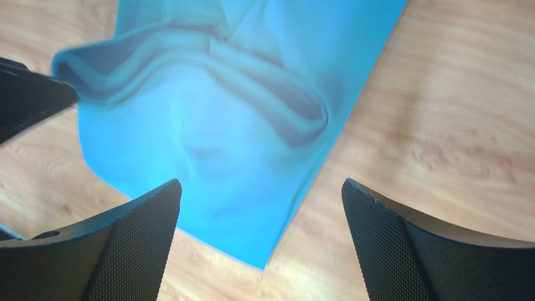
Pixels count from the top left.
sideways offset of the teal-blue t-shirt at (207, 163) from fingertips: Left 1.7 inches.
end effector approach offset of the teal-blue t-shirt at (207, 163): 1.8 inches.
